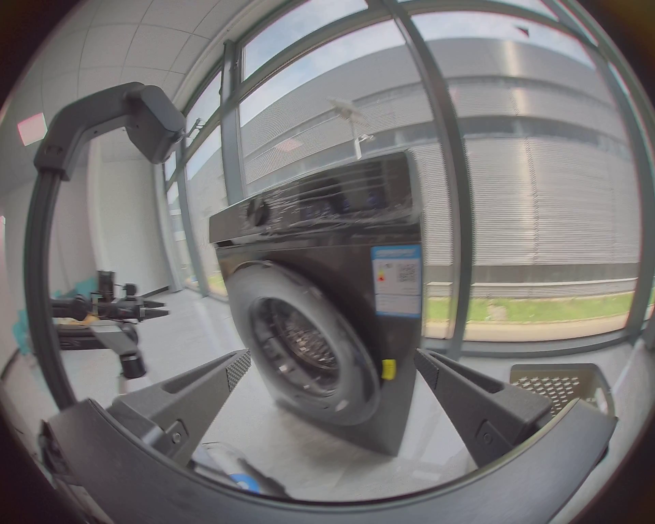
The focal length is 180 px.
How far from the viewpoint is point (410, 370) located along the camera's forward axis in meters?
0.266

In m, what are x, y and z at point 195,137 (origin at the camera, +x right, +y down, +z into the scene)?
(-1.617, -1.519, 1.565)

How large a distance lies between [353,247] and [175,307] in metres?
2.894

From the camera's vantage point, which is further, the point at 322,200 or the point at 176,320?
the point at 176,320

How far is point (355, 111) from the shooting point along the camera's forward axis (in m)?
0.760

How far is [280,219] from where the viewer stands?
1.022 feet

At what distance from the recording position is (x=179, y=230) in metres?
2.534

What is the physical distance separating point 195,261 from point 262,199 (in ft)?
8.377

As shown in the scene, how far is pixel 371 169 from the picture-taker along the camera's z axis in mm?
218

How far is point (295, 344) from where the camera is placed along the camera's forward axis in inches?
21.74

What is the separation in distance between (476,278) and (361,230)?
0.814 m

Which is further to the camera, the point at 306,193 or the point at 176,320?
the point at 176,320

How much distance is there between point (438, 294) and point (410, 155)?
2.652ft

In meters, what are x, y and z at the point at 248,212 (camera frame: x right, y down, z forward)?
(-0.170, -0.106, 0.354)

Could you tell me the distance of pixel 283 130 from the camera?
100.9 centimetres

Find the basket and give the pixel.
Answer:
(555, 386)

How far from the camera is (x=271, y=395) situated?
0.655m

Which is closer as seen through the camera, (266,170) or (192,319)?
(266,170)
